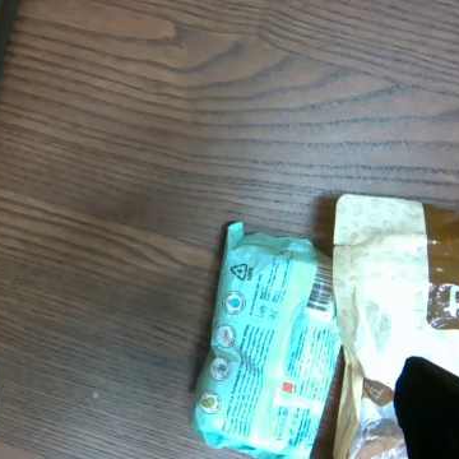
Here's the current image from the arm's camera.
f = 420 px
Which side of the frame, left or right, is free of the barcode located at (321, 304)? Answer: left
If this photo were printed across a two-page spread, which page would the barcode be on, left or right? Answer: right
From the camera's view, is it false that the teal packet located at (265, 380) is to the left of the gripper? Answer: yes
